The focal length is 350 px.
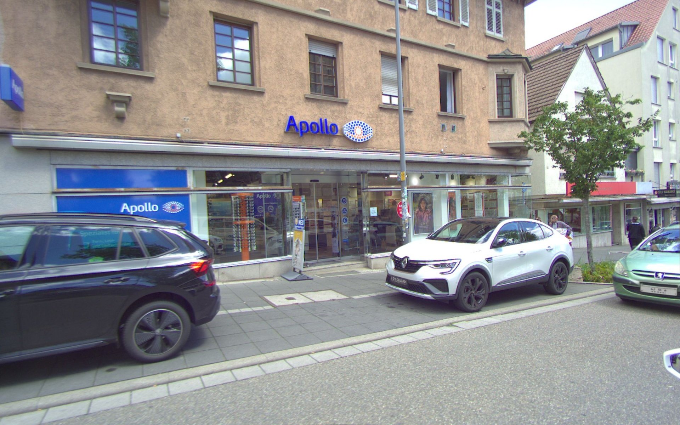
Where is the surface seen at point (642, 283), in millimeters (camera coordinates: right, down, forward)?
(5614, 1241, 6531)

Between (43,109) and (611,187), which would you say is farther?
(611,187)

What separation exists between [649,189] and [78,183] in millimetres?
29777

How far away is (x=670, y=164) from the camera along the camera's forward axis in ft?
82.2

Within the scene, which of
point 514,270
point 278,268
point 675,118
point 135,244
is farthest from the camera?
point 675,118

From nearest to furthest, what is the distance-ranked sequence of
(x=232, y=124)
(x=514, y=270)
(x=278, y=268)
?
(x=514, y=270), (x=232, y=124), (x=278, y=268)

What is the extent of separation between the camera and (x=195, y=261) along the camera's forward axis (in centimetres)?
398

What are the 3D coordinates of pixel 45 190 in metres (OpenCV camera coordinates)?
(-5.65, -0.45, 6.63)

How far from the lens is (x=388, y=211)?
53.3 ft

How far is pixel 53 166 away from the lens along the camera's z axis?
6.65 m

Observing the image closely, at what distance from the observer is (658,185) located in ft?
78.4

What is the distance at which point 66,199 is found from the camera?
6772 mm

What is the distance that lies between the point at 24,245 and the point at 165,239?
118 centimetres

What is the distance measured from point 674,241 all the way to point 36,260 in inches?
442

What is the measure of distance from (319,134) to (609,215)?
21012 mm

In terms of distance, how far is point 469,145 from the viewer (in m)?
12.7

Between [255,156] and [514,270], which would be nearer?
[514,270]

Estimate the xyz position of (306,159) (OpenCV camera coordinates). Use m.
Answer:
(-0.96, -1.43, 9.37)

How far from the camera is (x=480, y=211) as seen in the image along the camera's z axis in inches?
526

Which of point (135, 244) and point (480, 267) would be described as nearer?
point (135, 244)

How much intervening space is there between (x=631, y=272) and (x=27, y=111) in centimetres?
1179

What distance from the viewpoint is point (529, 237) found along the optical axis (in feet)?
22.7

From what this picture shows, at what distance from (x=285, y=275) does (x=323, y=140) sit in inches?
144
